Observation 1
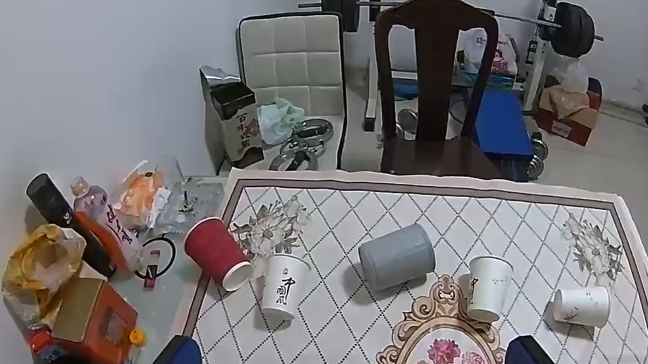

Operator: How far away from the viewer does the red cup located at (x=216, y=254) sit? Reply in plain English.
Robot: About 0.569 m.
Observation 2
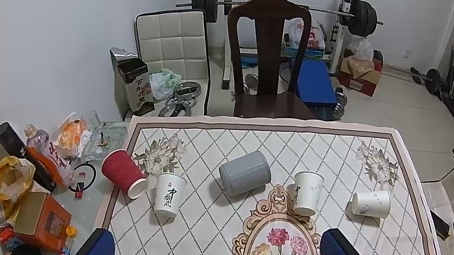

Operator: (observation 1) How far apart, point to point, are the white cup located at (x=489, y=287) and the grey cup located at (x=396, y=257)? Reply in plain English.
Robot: roughly 0.149 m
